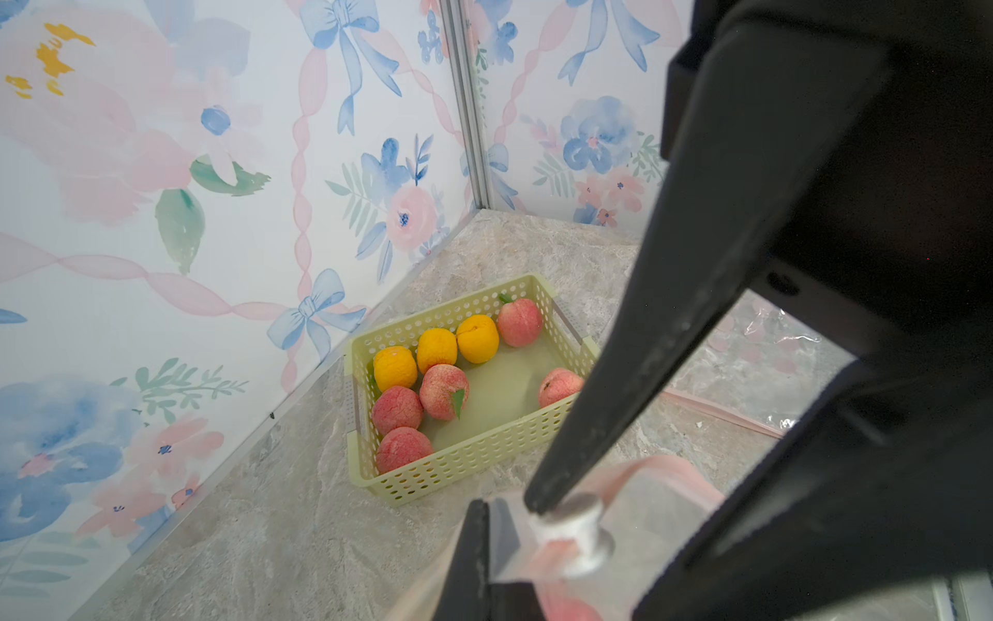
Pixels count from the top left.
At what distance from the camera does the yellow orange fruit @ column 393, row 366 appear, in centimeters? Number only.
46.9
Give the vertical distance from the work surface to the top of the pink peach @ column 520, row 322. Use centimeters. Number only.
6.4
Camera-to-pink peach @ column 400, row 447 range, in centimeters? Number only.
38.2
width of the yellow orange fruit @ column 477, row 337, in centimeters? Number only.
6.0
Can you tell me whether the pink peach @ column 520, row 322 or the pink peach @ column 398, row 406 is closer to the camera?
pink peach @ column 398, row 406
